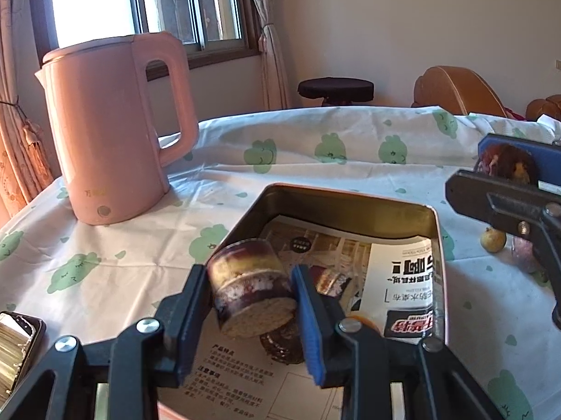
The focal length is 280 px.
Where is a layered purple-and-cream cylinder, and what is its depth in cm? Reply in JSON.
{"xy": [251, 291], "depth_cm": 9.4}
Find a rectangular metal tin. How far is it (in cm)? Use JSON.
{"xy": [253, 218], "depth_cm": 22.6}
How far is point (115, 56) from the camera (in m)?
0.243
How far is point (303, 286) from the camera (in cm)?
9.9
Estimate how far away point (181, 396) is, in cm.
13.2
